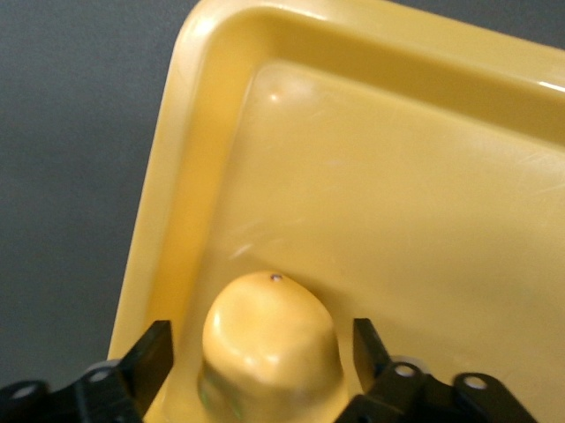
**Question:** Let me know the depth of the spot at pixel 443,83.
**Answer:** approx. 14.0 cm

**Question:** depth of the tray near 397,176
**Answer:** approx. 15.7 cm

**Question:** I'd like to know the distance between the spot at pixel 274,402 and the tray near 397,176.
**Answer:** approx. 10.9 cm

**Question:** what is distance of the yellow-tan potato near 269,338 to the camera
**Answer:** approx. 13.5 cm

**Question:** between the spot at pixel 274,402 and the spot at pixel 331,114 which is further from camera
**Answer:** the spot at pixel 331,114

